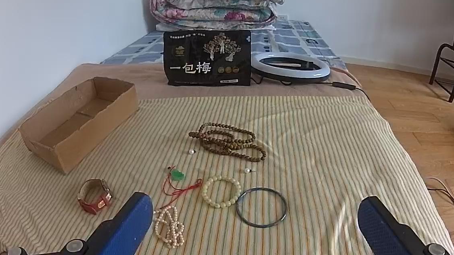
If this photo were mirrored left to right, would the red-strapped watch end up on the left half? no
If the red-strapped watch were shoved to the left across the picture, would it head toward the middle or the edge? the edge
